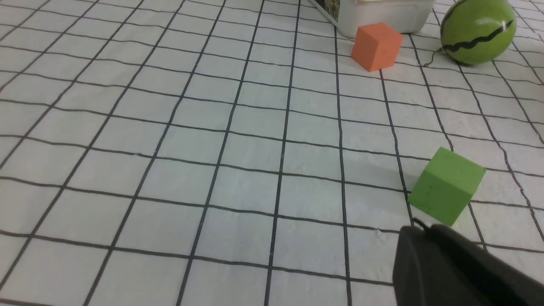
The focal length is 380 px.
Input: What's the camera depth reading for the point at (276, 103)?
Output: 0.348 meters
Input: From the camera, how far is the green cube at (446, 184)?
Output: 0.253 meters
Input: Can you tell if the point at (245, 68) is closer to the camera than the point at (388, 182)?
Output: no
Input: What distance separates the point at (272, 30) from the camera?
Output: 0.450 meters
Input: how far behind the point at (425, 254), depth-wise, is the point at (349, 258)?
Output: 0.141 meters
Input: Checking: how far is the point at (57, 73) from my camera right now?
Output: 0.342 meters
